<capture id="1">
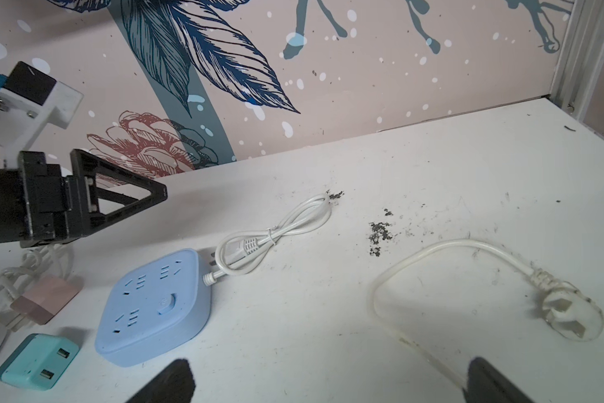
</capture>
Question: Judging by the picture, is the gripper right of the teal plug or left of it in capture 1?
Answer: right

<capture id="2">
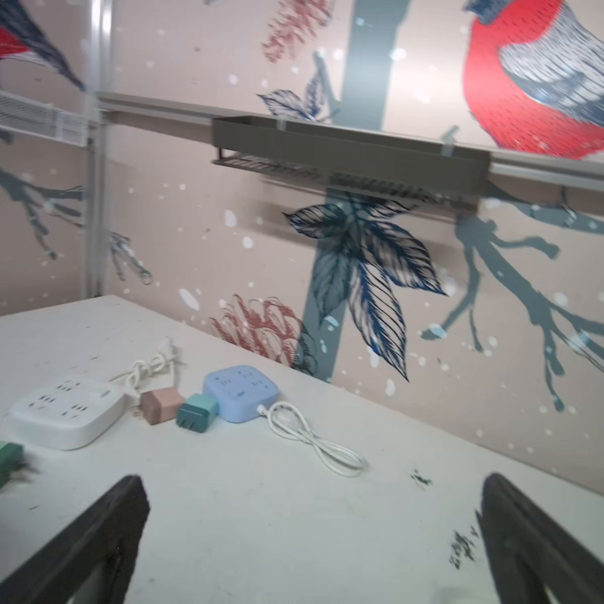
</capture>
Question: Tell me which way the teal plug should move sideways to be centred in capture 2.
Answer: right

